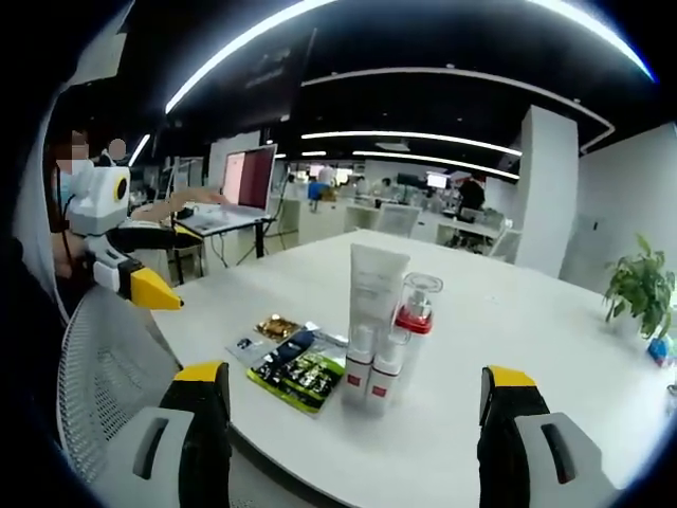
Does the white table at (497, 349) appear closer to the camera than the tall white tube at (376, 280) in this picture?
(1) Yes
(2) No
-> 2
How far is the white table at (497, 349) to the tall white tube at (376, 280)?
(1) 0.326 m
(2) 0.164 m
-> 1
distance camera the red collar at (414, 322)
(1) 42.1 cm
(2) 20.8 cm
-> 2
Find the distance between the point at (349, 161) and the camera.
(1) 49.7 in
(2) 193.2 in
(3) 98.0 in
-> 2
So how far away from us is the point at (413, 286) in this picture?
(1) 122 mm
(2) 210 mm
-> 2
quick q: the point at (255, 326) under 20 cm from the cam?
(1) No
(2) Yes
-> 1
